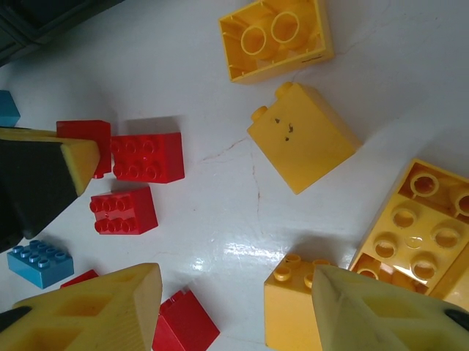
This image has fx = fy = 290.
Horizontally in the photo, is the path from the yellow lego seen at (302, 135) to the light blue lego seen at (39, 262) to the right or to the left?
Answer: Left
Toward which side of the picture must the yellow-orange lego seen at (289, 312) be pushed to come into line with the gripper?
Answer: Left
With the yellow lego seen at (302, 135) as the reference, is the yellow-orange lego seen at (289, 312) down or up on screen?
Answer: Down
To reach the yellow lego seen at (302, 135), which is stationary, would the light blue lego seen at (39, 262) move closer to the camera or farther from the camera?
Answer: Closer
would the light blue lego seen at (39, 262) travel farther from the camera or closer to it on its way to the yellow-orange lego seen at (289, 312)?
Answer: Closer
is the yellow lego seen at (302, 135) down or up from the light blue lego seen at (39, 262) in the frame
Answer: Up
